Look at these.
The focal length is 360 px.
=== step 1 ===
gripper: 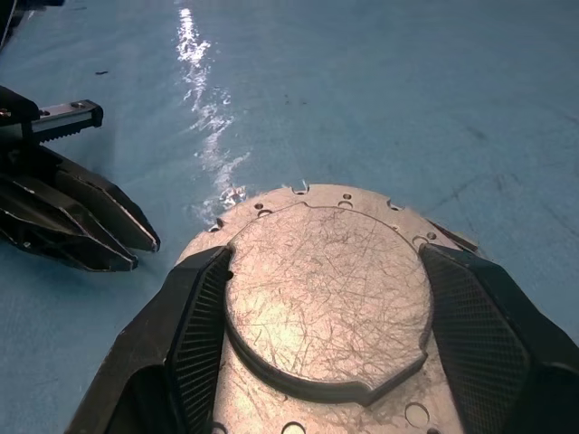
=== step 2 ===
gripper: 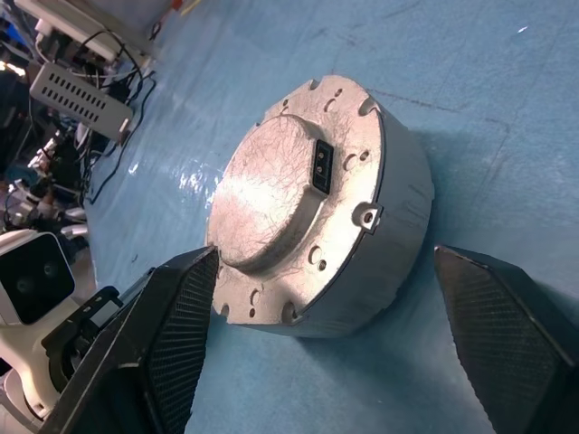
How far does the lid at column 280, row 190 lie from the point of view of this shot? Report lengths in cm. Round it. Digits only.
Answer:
11
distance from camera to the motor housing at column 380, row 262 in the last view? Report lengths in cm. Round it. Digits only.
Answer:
10
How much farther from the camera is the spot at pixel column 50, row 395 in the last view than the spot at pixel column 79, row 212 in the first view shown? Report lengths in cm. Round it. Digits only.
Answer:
5
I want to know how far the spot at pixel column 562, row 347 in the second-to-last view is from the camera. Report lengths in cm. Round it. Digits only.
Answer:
6
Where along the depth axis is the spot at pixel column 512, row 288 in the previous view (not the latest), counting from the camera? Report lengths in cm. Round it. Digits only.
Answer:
7
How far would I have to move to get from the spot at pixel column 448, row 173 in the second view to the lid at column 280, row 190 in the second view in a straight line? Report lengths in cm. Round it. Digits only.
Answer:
6
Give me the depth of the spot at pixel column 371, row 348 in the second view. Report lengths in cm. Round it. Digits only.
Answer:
12
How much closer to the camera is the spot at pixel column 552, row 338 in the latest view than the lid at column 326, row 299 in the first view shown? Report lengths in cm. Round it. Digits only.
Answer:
3
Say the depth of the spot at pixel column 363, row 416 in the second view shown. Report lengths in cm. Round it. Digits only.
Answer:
11
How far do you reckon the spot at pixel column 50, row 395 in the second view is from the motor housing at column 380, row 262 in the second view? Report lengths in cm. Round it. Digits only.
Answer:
19
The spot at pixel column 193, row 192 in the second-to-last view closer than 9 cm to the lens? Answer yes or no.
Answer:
No
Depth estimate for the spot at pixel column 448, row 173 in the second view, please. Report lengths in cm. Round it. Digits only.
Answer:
12
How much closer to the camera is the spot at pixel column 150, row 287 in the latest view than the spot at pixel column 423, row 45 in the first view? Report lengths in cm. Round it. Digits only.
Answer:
23
